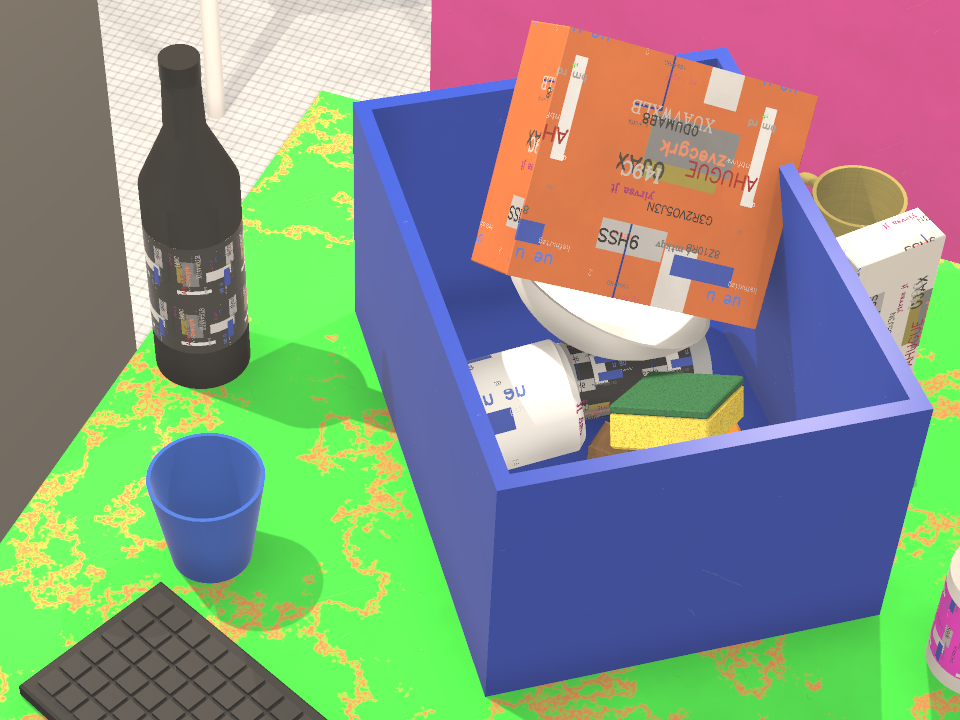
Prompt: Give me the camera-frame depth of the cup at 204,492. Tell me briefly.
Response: The depth is 5.3 feet.

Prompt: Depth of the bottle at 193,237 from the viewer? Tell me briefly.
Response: 5.3 feet from the camera.

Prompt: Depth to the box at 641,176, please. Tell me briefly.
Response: That's 5.2 feet.

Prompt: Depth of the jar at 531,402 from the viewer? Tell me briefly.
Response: Somewhere near 5.2 feet.

